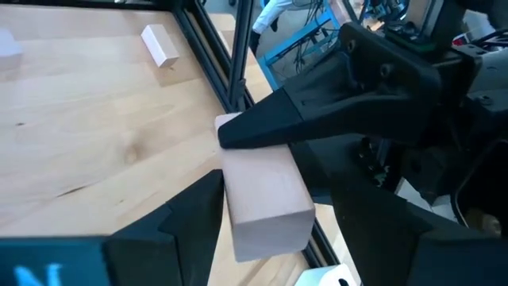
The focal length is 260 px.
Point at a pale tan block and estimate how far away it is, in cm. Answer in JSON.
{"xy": [272, 210], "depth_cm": 8.9}
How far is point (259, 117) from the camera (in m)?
0.11
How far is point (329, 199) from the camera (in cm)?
13.5
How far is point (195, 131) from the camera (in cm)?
43.7
